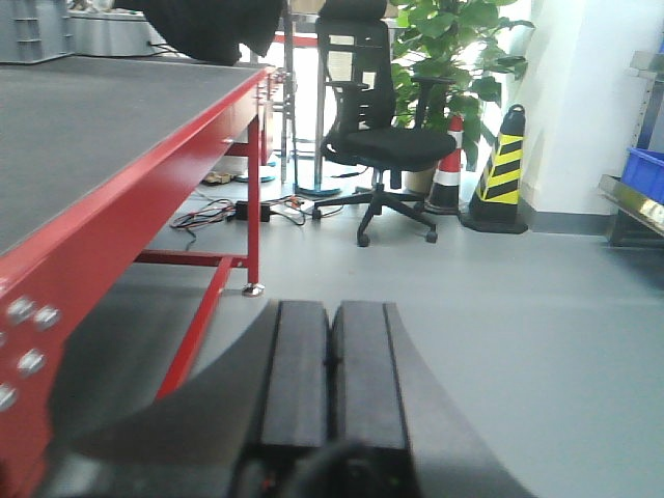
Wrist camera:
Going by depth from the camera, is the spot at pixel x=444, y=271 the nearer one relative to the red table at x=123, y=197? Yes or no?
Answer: No
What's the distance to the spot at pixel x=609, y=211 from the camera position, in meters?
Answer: 2.593 m
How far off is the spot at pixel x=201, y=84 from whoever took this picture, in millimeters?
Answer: 1439 mm
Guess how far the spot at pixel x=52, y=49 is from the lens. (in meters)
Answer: 1.759 m
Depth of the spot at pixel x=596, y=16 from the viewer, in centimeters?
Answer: 229.6 cm
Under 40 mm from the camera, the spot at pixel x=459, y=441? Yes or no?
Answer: No
